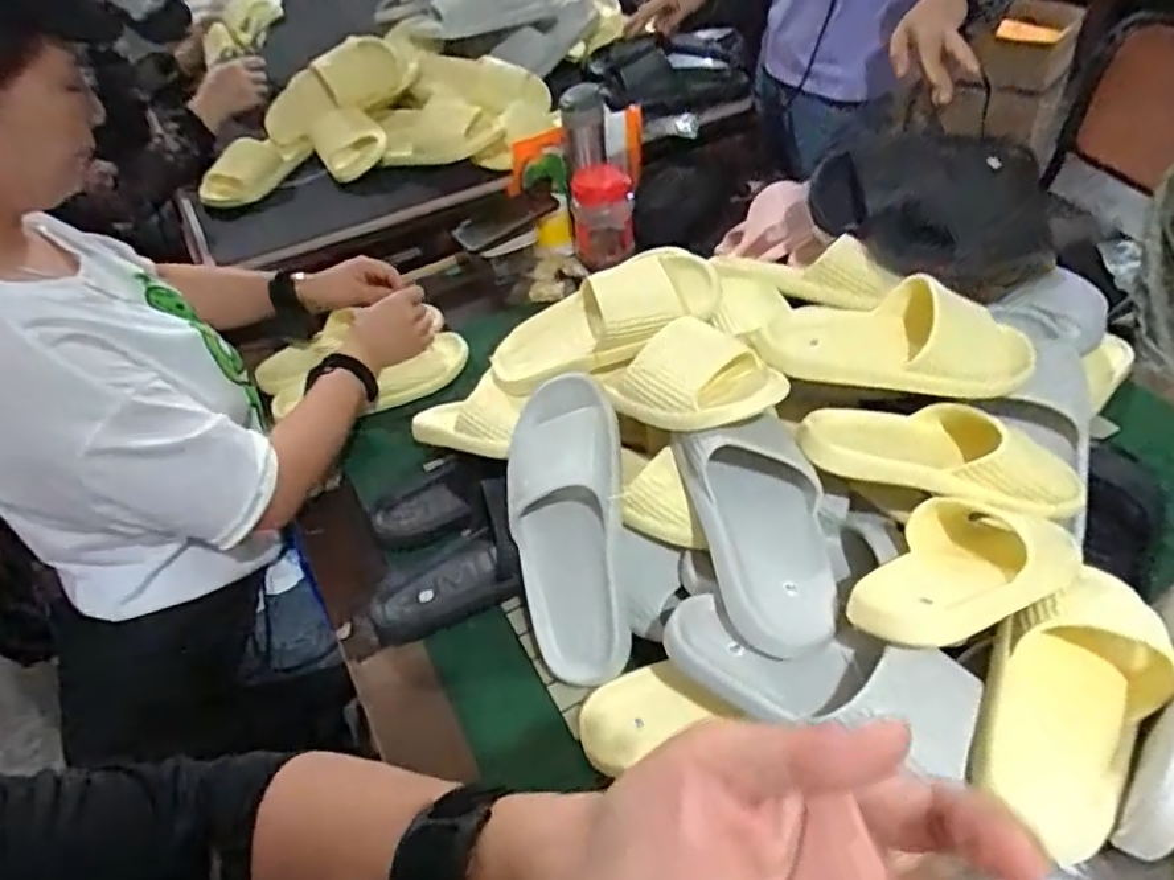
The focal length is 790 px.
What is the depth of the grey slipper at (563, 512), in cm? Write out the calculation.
Edges: (556, 376), (577, 687)
True size across the view ≈ 28.3 cm
Apparent size = √((577 - 556)² + (687 - 376)²) = 312 px
Depth = focal length · true size / apparent size = 790 · 28.3 / 312 = 71.7 cm
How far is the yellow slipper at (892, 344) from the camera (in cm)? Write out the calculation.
Edges: (749, 337), (1033, 370)
True size across the view ≈ 26.6 cm
Apparent size = √((1033 - 749)² + (370 - 337)²) = 286 px
Depth = focal length · true size / apparent size = 790 · 26.6 / 286 = 73.5 cm
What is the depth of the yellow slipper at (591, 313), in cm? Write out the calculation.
Edges: (496, 383), (713, 266)
True size across the view ≈ 25.1 cm
Apparent size = √((713 - 496)² + (383 - 266)²) = 247 px
Depth = focal length · true size / apparent size = 790 · 25.1 / 247 = 80.3 cm
